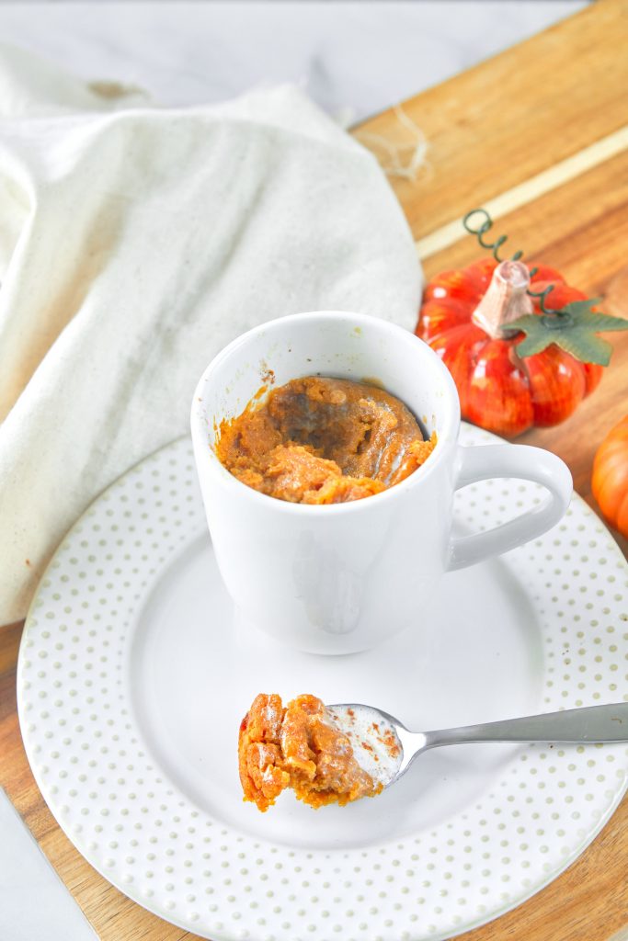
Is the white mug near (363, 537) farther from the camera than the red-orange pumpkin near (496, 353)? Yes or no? No
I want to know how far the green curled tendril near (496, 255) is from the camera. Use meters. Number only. 0.640
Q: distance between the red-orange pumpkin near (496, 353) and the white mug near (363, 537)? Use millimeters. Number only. 147
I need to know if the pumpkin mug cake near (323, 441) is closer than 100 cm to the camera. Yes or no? Yes
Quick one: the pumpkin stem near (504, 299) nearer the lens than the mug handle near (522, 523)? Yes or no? No
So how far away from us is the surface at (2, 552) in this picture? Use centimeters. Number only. 55.3
